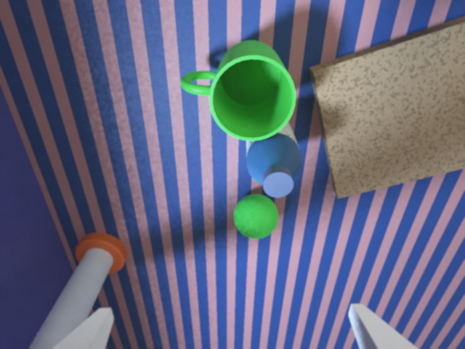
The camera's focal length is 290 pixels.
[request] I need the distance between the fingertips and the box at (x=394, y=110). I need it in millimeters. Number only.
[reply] 354
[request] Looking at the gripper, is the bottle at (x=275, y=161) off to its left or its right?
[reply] right
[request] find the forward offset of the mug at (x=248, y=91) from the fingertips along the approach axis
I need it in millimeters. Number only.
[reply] 314
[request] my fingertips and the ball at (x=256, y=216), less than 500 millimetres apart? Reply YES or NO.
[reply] YES.
